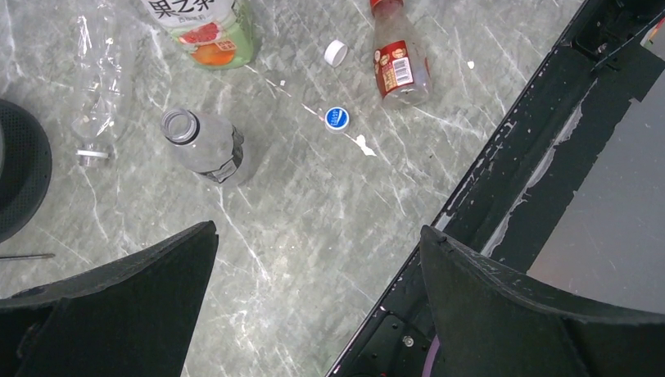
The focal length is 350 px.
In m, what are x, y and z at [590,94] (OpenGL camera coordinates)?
(0.326, 0.118, -0.443)

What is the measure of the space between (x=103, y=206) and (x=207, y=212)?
13.1cm

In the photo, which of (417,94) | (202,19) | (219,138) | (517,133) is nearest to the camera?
(219,138)

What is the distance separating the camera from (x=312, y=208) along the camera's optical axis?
0.43 m

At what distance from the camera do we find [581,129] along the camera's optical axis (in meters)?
0.44

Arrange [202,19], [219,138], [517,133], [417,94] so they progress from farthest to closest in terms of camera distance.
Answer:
[517,133] > [417,94] > [202,19] > [219,138]

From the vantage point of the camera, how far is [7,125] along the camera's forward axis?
443 mm

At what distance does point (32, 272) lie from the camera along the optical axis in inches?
16.53

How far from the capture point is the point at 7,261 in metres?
0.42

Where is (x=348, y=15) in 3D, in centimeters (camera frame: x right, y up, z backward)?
(2.1, 23.0, -46.9)

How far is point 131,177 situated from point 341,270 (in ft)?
0.93

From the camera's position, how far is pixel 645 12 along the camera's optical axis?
0.44 metres

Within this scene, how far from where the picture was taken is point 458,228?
16.62 inches

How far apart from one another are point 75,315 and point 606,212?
51.8 centimetres

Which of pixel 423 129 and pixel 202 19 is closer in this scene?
pixel 202 19

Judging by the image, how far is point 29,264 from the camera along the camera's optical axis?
0.42 m

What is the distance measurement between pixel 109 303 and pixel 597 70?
56.3 centimetres

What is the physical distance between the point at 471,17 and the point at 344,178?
0.27m

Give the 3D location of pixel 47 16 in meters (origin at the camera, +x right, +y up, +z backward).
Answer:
(-0.386, 0.232, -0.474)

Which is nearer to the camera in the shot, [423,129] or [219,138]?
[219,138]

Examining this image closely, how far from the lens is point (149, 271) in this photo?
0.314ft

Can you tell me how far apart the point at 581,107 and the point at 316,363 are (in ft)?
1.47

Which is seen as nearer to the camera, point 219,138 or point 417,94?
point 219,138
